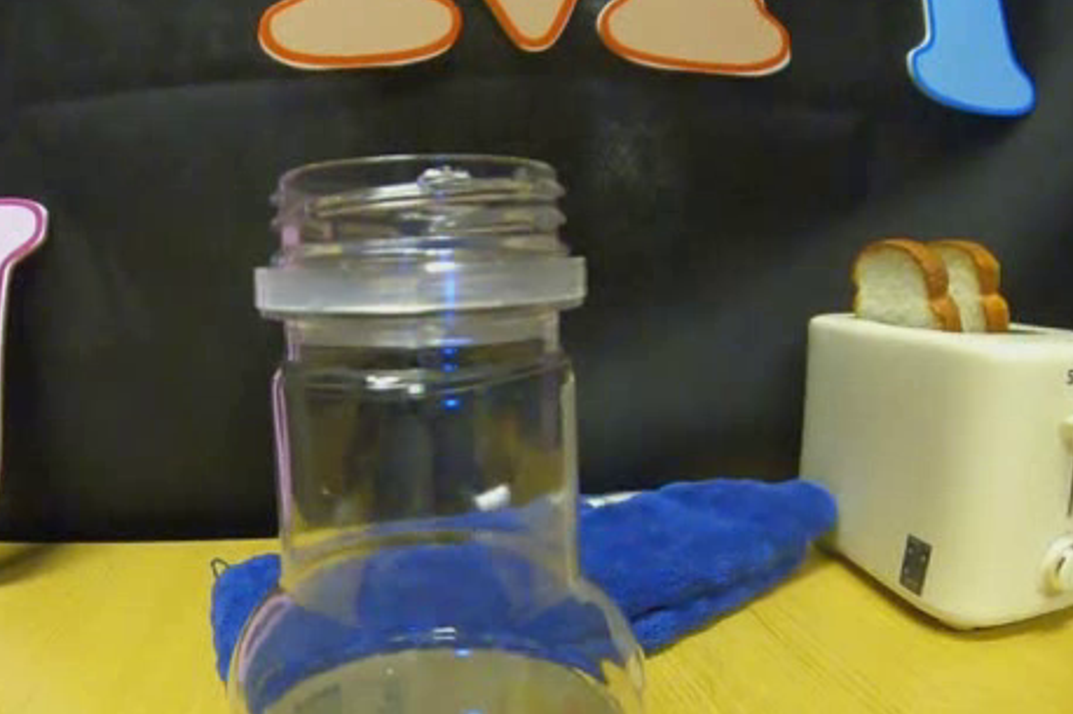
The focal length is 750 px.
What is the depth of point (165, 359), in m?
0.435
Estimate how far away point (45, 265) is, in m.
0.408
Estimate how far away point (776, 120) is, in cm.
43.5
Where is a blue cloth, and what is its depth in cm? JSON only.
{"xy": [699, 544], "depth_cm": 36.1}
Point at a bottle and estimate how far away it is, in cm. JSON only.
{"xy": [439, 654], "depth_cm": 8.6}
